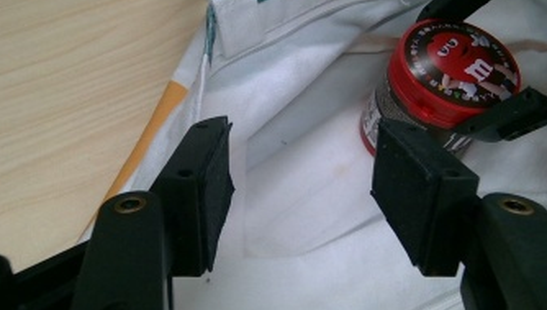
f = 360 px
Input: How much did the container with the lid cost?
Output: The photo doesn't show its price, so I can't tell.
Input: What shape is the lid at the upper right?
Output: The lid is round.
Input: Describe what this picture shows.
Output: A black two-fingered gripper is open over white cloth on a light wooden surface, with a red-lidded M&M's container near the upper right.
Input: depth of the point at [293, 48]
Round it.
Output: 19cm
